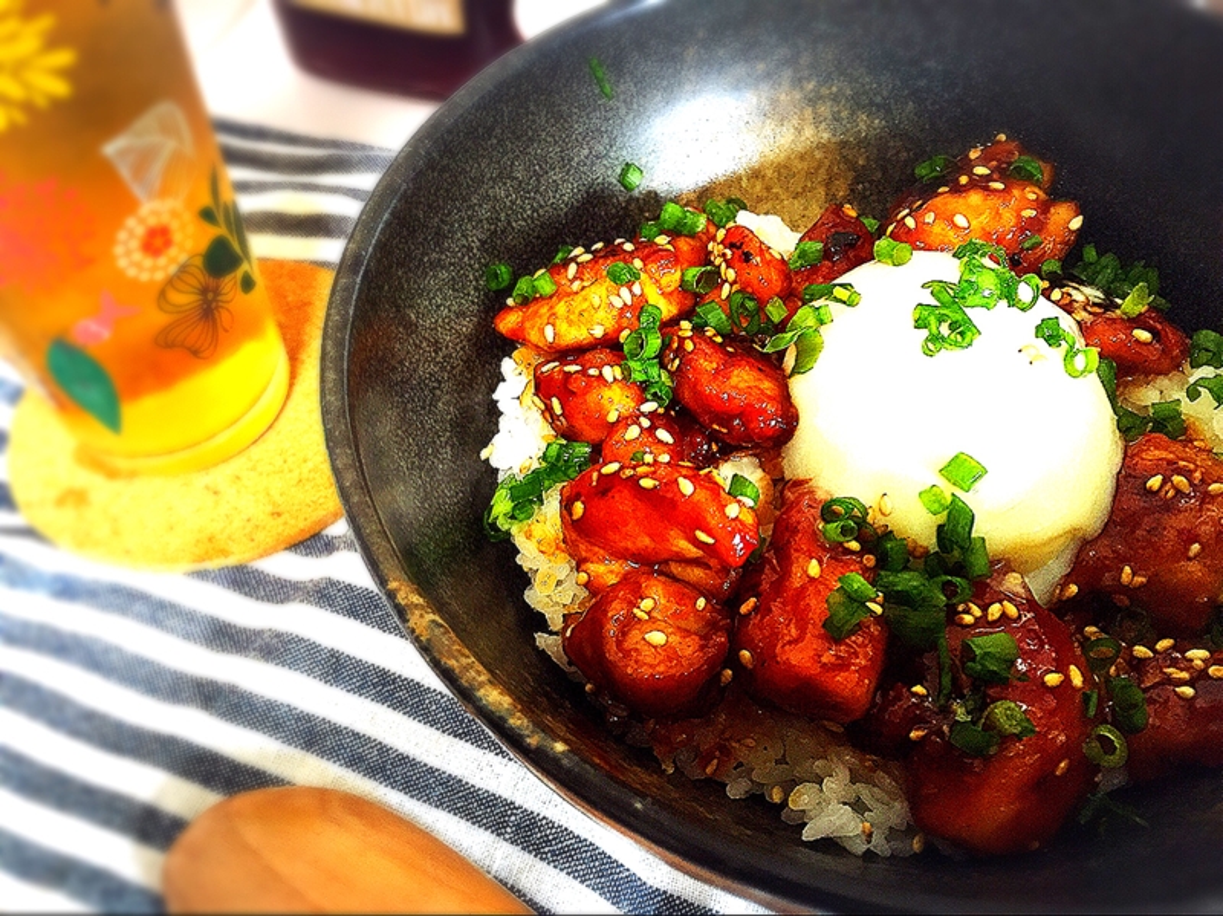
I want the one farther from the camera, the glazed chicken piece at 1017,765 or the soft poached egg at 956,413. -> the soft poached egg
gripper aperture needed for the soft poached egg at 956,413? -> roughly 5.5 centimeters
What's the glazed chicken piece at 1017,765's width? -> roughly 3.5 centimeters
Find the distance between the soft poached egg at 956,413 and the glazed chicken piece at 1017,765. -> roughly 6.2 centimeters
